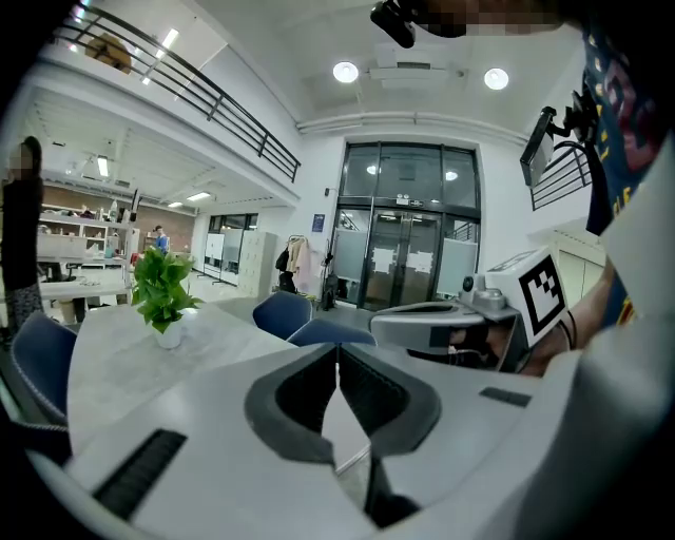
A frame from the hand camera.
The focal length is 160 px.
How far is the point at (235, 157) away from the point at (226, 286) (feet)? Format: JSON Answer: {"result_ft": 12.7}
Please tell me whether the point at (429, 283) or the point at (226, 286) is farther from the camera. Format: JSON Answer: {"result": "point at (226, 286)"}
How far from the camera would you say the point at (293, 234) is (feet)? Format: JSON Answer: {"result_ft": 12.5}
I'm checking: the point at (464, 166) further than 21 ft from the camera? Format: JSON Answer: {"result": false}
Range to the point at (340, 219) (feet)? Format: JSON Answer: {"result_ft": 13.3}
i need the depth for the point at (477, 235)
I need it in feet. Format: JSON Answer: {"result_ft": 9.8}
